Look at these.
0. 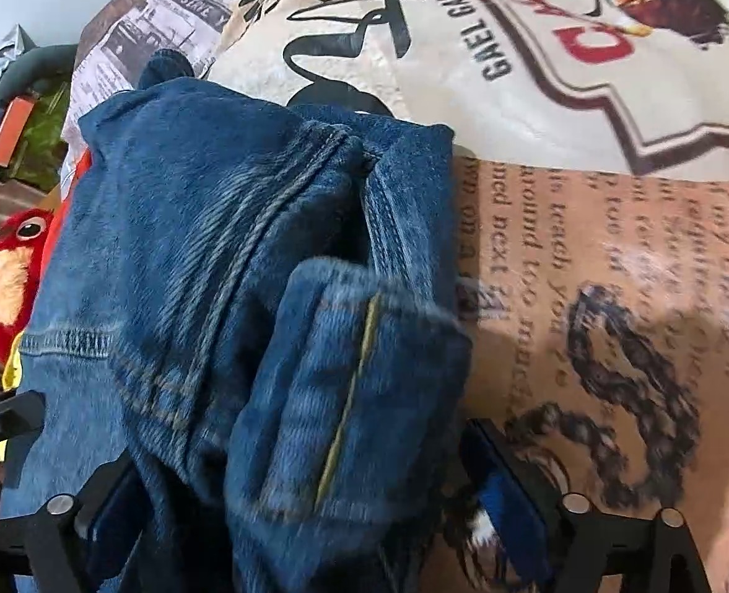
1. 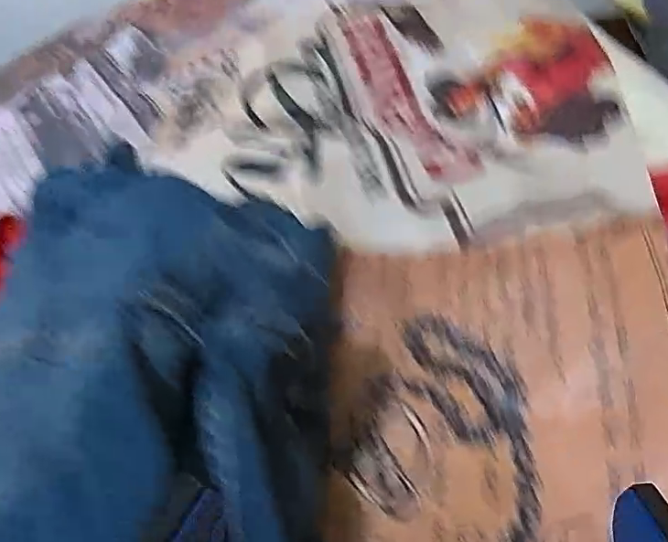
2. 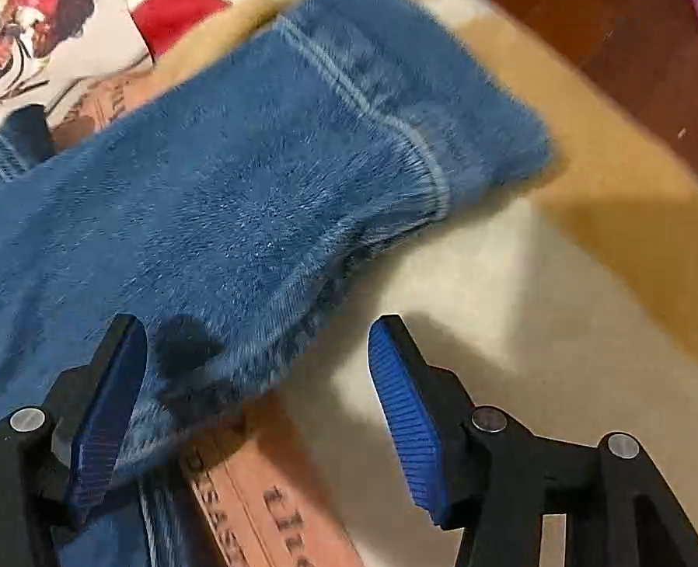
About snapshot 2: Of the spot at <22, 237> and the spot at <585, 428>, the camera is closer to the spot at <585, 428>.
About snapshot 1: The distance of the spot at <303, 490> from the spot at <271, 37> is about 45.5 cm.
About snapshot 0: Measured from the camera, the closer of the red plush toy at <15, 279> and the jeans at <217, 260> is the jeans.
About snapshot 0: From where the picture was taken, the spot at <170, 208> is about 9.0 cm away.
